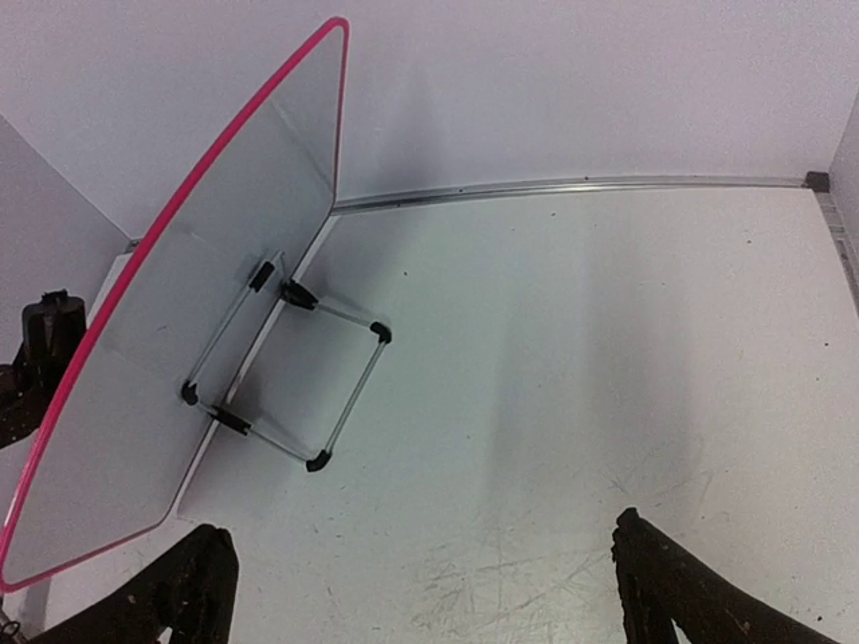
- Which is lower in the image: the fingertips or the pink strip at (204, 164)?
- The fingertips.
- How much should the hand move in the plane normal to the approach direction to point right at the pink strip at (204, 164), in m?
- Left: 0.117 meters / up: 0.067 meters.
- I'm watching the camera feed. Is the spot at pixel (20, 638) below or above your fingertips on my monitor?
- Below.
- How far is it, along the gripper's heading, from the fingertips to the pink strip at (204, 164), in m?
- 0.174 meters.
